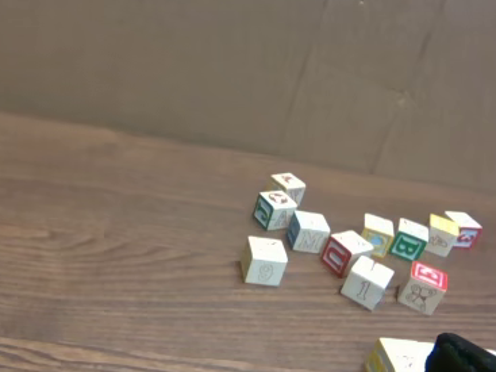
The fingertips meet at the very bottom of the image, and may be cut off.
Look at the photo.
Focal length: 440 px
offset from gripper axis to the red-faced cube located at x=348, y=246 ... 0.141 metres to the right / 0.139 metres down.
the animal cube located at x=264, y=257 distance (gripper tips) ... 0.273 metres.
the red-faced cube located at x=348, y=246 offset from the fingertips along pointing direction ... 0.269 metres.
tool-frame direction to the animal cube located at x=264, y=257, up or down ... Down.
